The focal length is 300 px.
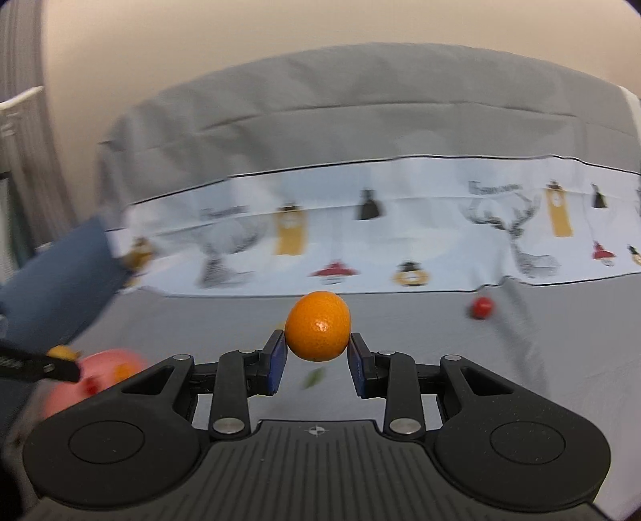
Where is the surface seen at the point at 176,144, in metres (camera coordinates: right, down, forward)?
(-0.333, -0.291, 0.606)

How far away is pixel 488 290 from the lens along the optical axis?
42.6cm

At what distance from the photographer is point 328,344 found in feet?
0.428

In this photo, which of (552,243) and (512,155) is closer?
(552,243)

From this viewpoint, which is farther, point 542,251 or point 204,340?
point 542,251

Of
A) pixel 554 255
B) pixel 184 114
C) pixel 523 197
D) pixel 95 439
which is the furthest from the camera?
pixel 184 114

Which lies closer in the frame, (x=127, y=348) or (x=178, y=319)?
(x=127, y=348)

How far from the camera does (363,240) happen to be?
0.600 m

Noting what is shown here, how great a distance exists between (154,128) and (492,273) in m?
0.797

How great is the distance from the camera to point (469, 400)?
63 millimetres

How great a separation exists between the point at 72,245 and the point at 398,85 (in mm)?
801

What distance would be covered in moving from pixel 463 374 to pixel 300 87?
25.49 inches

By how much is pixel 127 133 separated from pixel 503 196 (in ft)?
3.001

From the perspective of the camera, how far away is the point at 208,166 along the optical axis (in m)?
0.622

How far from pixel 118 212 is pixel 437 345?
2.429 ft

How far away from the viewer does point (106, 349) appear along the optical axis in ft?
1.350

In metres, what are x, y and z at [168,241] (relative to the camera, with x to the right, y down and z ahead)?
(-0.374, -0.067, 0.681)

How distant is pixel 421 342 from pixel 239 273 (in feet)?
1.236

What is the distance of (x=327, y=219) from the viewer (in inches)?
24.74

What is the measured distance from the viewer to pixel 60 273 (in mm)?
431

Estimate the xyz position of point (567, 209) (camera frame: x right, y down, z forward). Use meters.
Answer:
(0.562, -0.133, 0.493)

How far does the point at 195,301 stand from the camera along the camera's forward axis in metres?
0.532

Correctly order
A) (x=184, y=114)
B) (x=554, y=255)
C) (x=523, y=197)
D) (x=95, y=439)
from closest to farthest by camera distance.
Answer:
1. (x=95, y=439)
2. (x=554, y=255)
3. (x=523, y=197)
4. (x=184, y=114)
